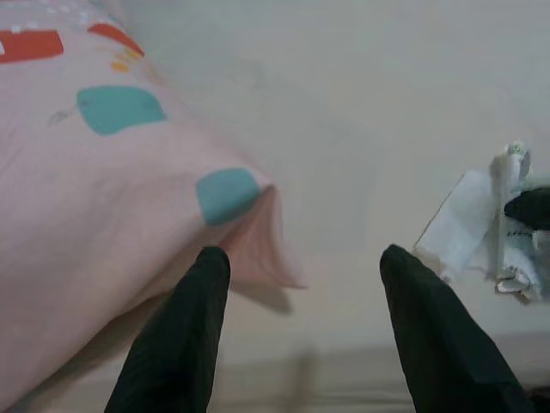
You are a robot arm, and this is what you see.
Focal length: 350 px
Operator: Find the depth of the point at x=132, y=217. A rough figure will do.
Robot: 175 mm
Operator: Which object lies further away from the lens, the point at x=146, y=121 or the point at x=284, y=141?
Robot: The point at x=284, y=141
Operator: depth of the point at x=381, y=214
A rough figure will do.
Robot: 273 mm
